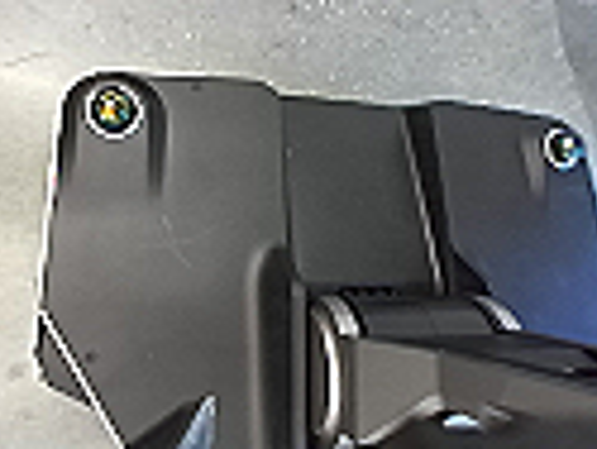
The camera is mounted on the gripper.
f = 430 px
what is distance of the surface at (594, 331) to the camera
In centimetres, please. Leave out the unit. 53.9
What depth does the camera see the surface at (207, 336) at, in centimetres? Leave out the unit. 39.1
So how far away from us is the surface at (45, 365) in this picture, in centimetres? Leave out the unit. 37.6
What distance is there between the surface at (112, 241) and the surface at (241, 241), in centimetres? Leave out the unit. 12.1
How far does the surface at (241, 241) lie from the point of view of this shot, in centimetres? Leave out the unit. 42.4
Tell me the distance between the camera and the surface at (269, 69). In centimetres, please. Leave out the unit. 79.8
